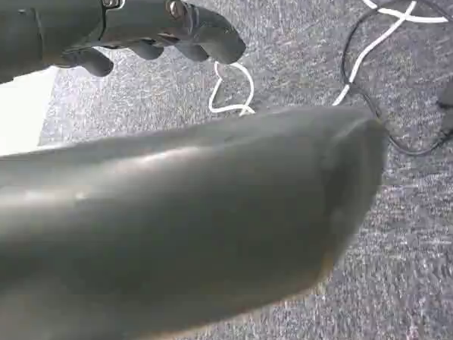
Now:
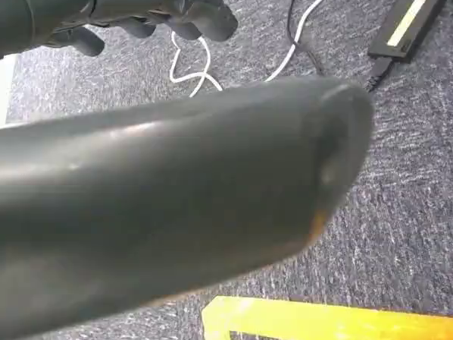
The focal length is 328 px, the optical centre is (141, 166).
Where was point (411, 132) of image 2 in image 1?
out of view
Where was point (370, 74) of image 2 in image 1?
[438, 126]
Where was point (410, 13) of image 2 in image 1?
out of view
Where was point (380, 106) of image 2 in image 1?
[449, 163]
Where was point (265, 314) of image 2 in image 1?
out of view
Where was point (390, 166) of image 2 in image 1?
out of view
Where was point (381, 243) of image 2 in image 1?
[444, 325]
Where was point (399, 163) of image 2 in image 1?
out of view
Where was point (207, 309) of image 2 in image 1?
out of view
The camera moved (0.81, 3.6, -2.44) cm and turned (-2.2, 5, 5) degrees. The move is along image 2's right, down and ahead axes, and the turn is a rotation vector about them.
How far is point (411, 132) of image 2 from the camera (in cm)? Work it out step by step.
Match in image 1: out of view, so can't triangulate
Depth by eye ~ 44.5 cm
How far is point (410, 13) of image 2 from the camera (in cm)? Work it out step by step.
Match in image 1: out of view, so can't triangulate
Depth by eye ~ 47.0 cm
